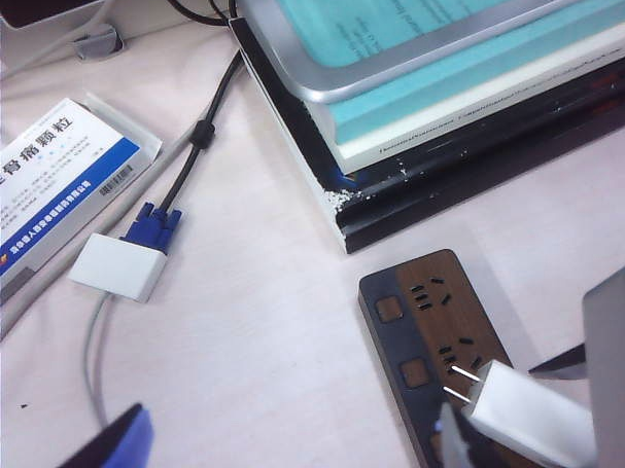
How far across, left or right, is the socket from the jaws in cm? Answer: right 6.5cm
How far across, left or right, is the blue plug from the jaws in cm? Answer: left 13.6cm
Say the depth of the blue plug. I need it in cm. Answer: 35.9cm
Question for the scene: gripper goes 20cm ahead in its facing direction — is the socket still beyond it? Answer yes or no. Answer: no
